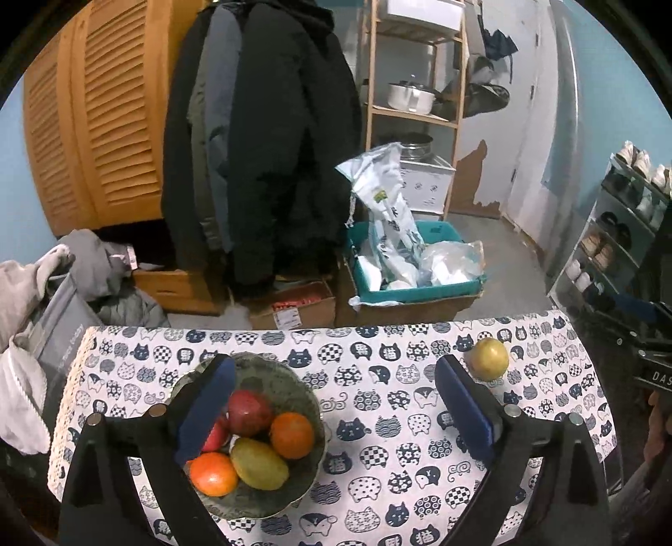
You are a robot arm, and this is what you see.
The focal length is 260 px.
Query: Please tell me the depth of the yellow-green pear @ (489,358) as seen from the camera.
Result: about 35.6cm
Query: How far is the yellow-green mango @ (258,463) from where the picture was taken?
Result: about 23.8cm
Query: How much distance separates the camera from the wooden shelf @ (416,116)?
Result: about 61.8cm
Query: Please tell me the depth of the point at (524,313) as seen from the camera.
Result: about 99.7cm
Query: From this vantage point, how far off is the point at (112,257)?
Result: about 59.8cm
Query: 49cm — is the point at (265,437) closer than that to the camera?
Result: yep
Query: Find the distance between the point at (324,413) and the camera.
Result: about 33.6cm
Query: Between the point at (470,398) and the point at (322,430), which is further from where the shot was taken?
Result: the point at (322,430)
